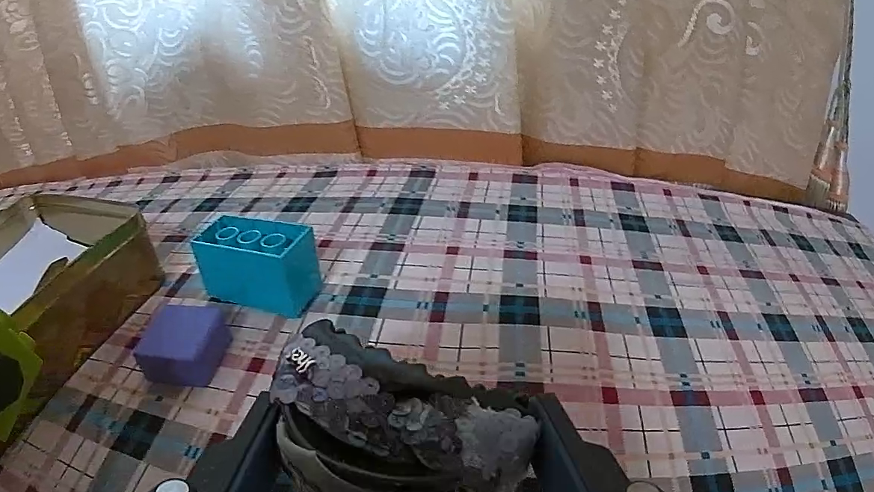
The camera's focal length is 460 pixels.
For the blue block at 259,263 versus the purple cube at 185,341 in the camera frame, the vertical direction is up.
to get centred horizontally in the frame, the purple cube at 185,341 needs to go right.
